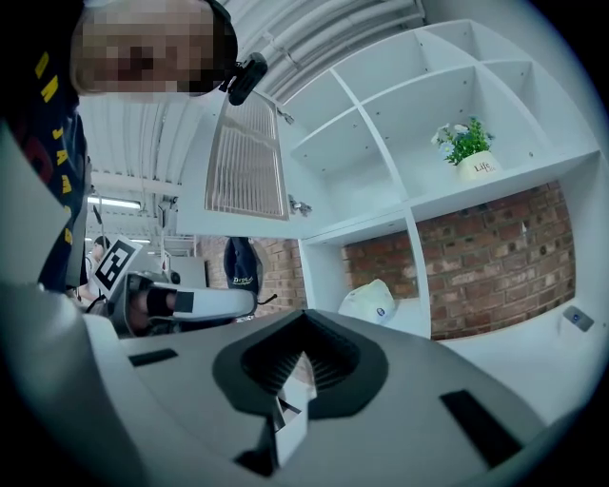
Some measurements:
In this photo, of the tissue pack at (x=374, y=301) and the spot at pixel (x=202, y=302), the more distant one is the tissue pack at (x=374, y=301).
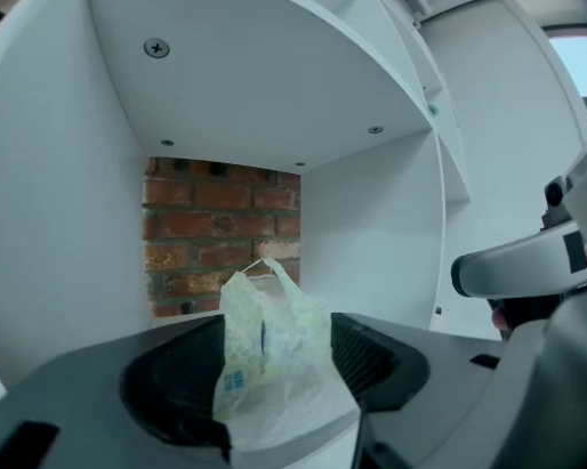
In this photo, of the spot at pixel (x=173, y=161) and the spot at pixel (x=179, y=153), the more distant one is the spot at pixel (x=173, y=161).
